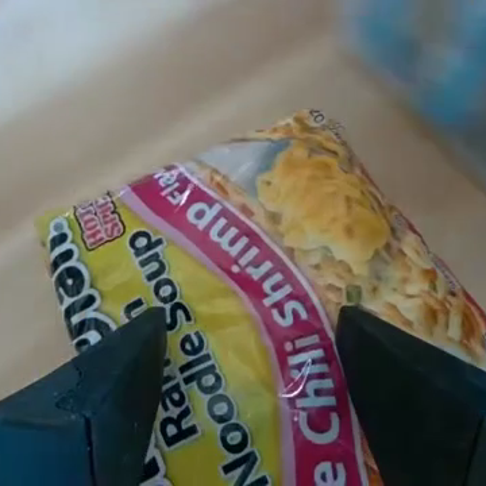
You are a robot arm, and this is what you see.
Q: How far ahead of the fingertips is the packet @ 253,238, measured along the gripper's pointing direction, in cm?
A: 2.3 cm along the approach axis.
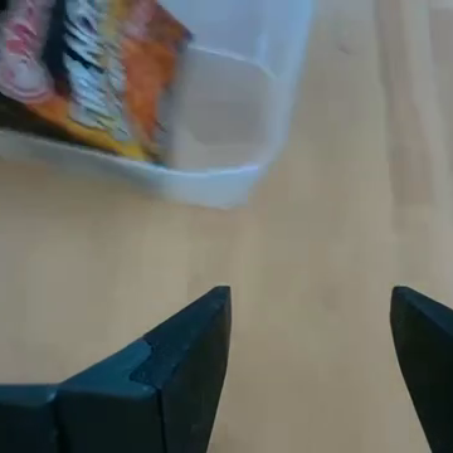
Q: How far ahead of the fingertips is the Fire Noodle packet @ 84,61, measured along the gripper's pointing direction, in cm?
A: 12.6 cm along the approach axis.
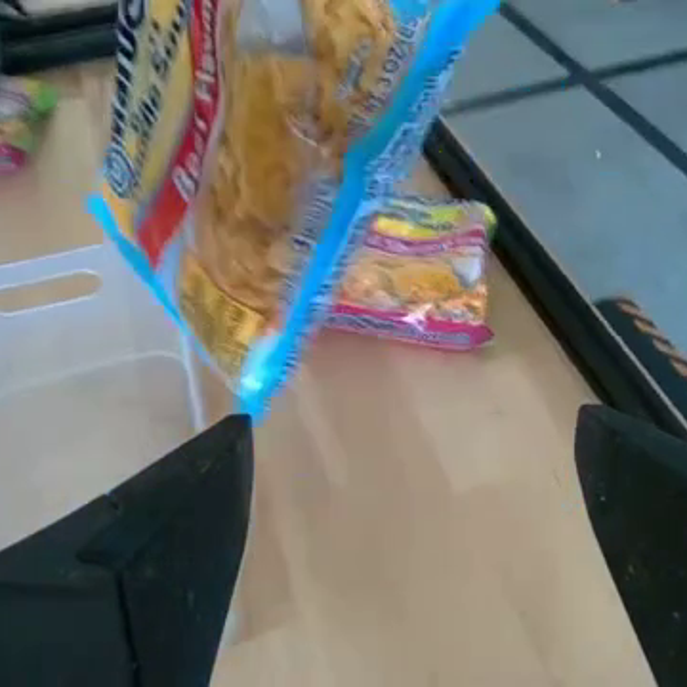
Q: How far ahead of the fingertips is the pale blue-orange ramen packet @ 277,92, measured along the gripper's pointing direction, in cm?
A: 5.2 cm along the approach axis.
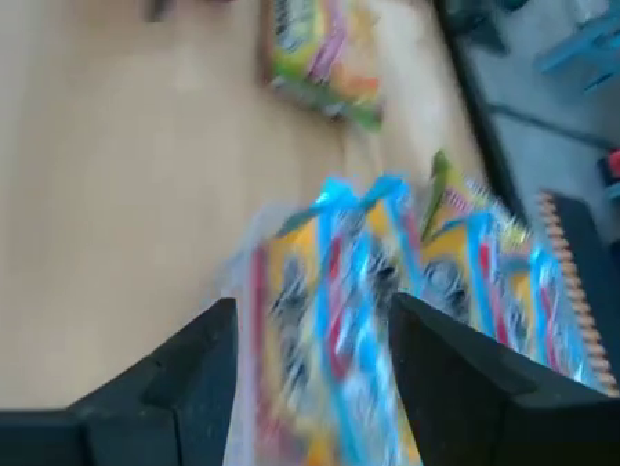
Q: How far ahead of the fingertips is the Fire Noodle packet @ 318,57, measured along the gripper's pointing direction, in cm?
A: 28.1 cm along the approach axis.
